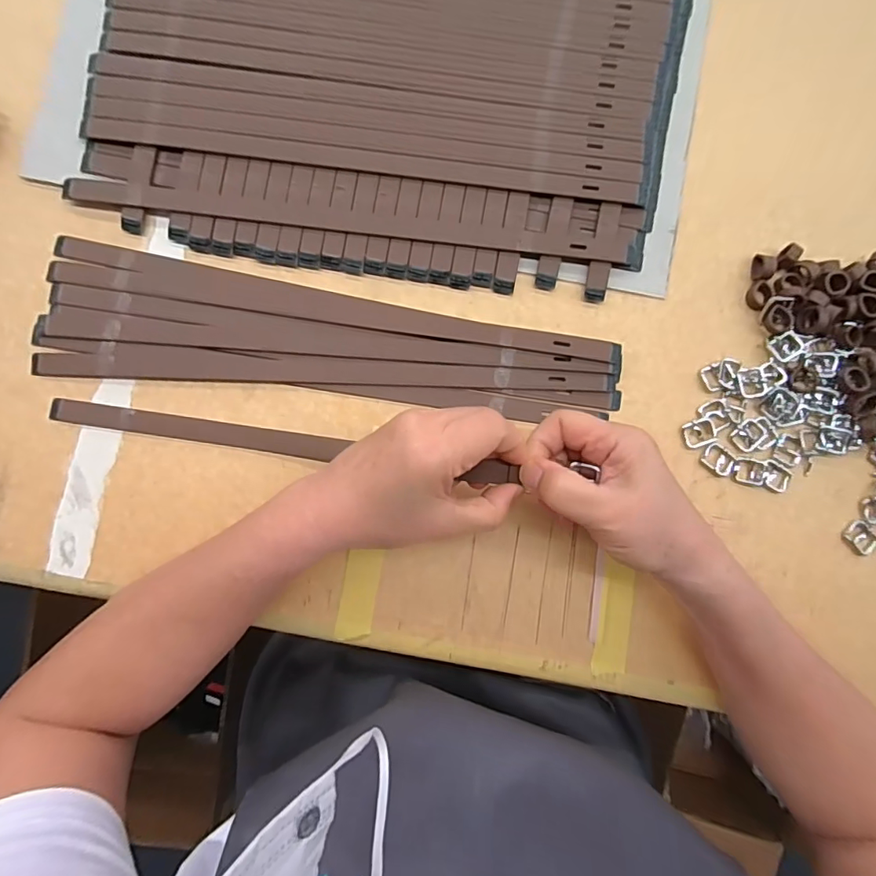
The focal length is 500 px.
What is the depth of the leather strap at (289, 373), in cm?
35.7
